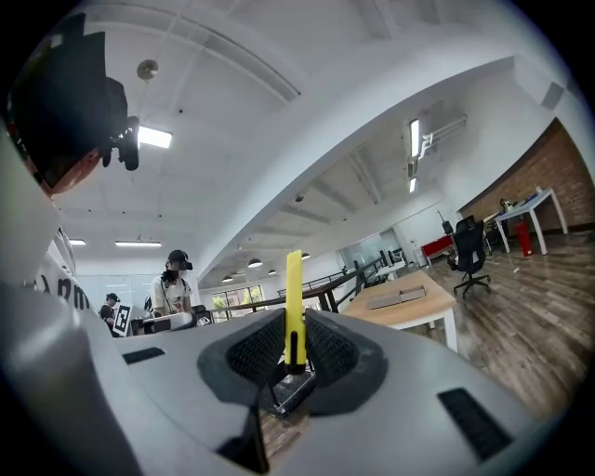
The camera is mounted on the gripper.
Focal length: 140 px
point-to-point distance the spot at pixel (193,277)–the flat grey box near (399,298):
18 feet
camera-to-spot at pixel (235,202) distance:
8 feet
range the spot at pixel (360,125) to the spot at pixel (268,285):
25 feet
